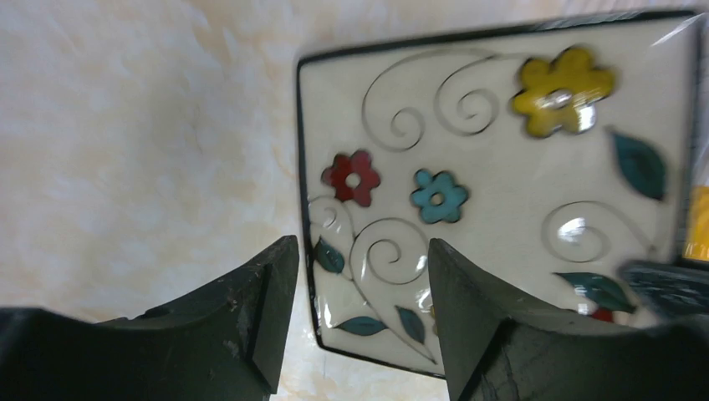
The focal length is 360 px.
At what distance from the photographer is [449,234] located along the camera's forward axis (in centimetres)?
22.8

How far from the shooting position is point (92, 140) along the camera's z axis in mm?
202

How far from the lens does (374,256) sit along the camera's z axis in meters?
0.25

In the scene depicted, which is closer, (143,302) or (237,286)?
(237,286)

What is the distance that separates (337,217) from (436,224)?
6.9cm

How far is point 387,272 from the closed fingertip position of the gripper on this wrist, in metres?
0.11

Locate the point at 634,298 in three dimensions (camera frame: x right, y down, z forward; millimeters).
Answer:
(144, 52, 188)

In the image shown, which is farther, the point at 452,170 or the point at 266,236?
the point at 266,236

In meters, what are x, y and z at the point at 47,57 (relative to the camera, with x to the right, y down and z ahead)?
(-0.166, -0.076, 0.189)

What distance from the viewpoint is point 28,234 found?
0.652 ft

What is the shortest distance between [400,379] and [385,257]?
132mm

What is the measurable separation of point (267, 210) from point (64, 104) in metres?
0.13

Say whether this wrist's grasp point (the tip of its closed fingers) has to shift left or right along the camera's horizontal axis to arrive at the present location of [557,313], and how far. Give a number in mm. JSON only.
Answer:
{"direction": "right", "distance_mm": 42}

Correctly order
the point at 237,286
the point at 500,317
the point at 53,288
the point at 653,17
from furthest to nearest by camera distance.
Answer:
the point at 53,288 > the point at 653,17 > the point at 237,286 > the point at 500,317

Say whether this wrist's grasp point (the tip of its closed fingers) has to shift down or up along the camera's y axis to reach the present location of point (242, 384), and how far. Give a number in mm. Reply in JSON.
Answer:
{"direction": "down", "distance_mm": 22}

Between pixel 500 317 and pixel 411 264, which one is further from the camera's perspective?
pixel 411 264

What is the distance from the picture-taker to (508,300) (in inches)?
3.25

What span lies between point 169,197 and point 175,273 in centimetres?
5.0

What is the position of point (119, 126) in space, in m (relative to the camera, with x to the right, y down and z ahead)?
(-0.139, -0.043, 0.206)

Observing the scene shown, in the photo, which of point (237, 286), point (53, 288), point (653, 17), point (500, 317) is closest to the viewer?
point (500, 317)

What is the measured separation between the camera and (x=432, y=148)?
0.22m

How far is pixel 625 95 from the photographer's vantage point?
6.99 inches

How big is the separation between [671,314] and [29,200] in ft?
1.12

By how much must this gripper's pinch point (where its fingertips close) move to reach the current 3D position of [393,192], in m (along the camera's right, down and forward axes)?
(0.022, -0.025, 0.089)

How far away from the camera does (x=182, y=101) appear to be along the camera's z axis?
21.6 centimetres

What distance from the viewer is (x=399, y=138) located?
0.757 feet

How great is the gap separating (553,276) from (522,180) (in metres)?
0.06
